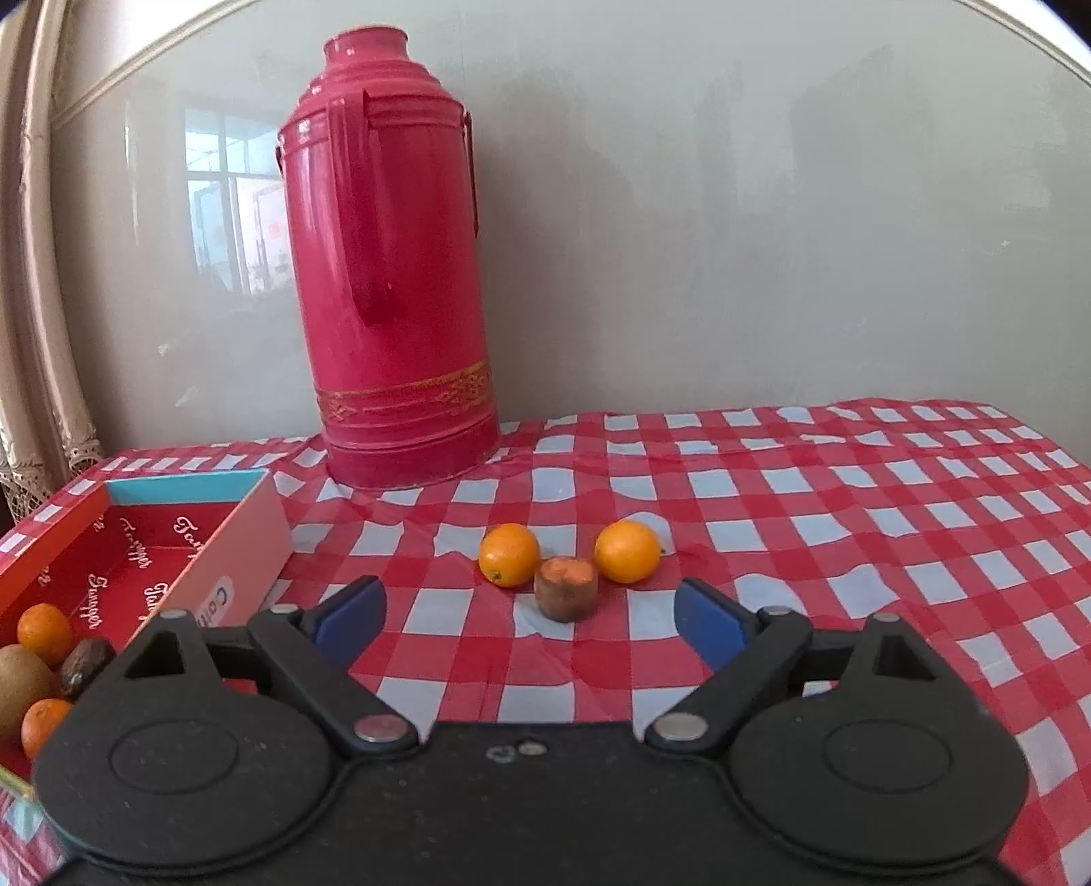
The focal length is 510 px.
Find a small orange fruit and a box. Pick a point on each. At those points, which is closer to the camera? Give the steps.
Small orange fruit: at (509, 555), depth ≈ 24.1 cm
Box: at (206, 564), depth ≈ 19.5 cm
Comparison: 19.5 < 24.1
Closer: box
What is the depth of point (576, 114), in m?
0.371
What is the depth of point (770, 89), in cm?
33.8
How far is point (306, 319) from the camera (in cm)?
33.4
